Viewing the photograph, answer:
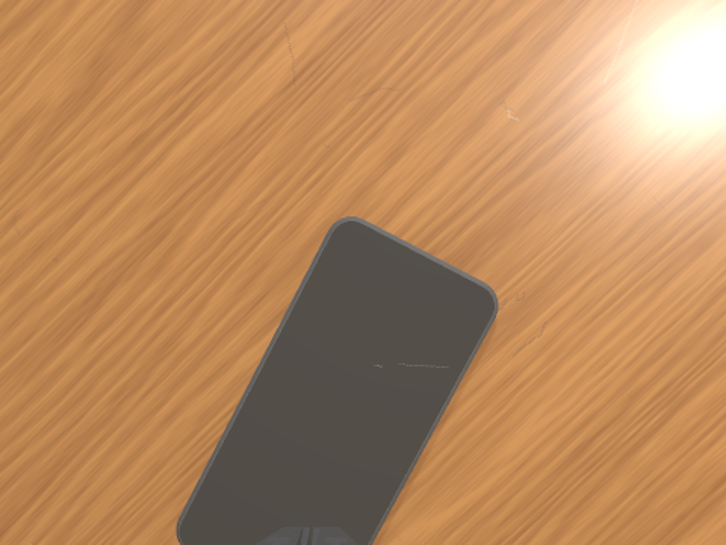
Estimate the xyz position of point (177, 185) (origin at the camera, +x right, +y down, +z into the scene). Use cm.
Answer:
(-7.9, -3.7, 25.2)

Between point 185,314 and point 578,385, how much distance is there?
0.168 meters

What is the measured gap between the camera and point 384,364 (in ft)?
0.807

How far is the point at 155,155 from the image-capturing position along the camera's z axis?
252 mm

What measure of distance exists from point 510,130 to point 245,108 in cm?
11.0

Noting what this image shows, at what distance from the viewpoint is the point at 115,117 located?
251 mm

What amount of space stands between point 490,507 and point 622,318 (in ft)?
0.316

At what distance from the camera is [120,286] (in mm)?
254

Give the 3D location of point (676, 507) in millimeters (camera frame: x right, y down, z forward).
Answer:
(130, 98, 256)

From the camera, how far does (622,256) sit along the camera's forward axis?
0.825ft

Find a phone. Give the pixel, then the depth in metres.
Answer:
[342,392], 0.247 metres

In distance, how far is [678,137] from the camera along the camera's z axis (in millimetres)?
249

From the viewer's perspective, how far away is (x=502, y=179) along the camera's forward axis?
0.251 meters

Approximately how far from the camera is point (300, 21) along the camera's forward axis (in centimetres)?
24.9

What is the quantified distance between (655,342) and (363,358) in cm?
12.0
